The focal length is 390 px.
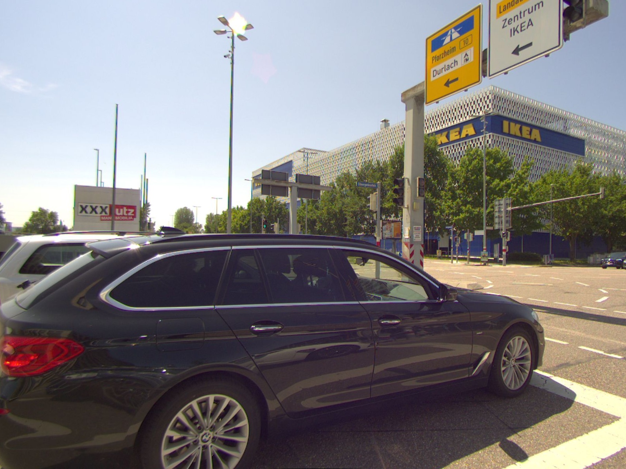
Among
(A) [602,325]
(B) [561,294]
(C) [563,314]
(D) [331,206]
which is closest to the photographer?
(A) [602,325]

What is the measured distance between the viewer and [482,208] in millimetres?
48200

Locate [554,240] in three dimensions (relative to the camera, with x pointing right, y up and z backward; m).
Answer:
(48.86, -1.19, -76.91)

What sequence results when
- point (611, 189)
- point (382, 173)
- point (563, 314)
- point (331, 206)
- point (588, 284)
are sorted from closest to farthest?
point (563, 314), point (588, 284), point (611, 189), point (382, 173), point (331, 206)

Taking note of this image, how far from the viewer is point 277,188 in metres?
28.4

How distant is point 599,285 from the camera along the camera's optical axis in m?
13.3

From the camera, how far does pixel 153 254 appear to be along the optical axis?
7.62 ft

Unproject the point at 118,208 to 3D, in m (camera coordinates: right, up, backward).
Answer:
(-16.90, 2.19, -33.84)

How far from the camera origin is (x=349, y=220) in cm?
7719

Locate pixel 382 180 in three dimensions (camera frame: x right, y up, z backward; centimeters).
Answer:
(1311, 978, -7236)

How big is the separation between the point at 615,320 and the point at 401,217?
5.76 m

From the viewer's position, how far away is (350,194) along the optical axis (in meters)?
76.8

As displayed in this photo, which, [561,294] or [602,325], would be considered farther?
[561,294]

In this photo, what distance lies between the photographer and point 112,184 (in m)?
33.8

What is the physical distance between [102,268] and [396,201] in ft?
32.7

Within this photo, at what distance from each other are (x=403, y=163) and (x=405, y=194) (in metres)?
0.91

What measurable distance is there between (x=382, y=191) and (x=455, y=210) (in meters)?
25.1

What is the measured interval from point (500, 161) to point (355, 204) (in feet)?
83.8

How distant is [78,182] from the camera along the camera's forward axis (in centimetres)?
3269

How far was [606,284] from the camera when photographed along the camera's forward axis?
44.6 feet

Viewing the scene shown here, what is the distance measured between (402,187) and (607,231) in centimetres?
6398

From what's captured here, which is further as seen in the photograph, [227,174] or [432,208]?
[432,208]

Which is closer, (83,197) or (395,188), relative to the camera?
(395,188)
